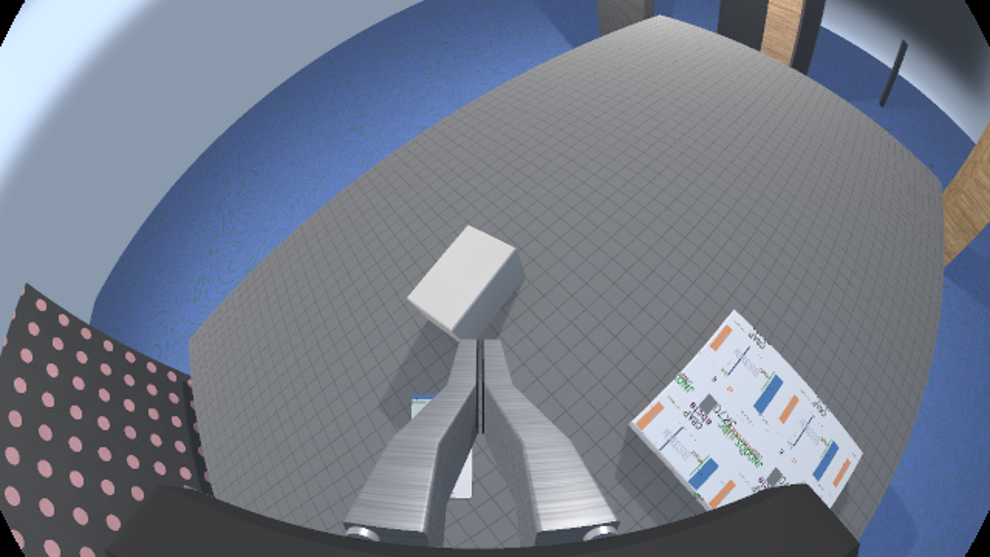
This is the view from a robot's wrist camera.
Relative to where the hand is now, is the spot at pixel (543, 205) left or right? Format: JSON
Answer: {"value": "right"}
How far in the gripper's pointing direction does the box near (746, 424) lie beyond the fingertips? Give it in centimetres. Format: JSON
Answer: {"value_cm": 2.9}
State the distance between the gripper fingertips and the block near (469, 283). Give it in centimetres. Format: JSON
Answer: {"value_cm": 14.2}
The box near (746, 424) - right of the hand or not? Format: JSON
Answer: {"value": true}
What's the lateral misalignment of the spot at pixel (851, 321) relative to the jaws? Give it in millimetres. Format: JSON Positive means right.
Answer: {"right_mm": 352}
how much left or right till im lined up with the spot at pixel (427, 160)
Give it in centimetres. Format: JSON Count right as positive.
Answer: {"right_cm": -7.1}
